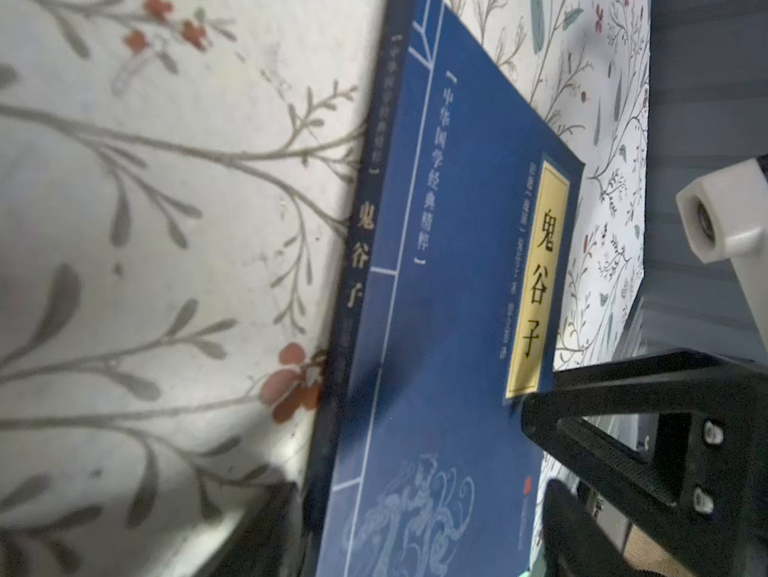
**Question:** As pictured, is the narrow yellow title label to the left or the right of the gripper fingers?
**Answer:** right

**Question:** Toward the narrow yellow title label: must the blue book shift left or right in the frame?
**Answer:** right

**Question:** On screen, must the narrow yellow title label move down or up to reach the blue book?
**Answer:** down

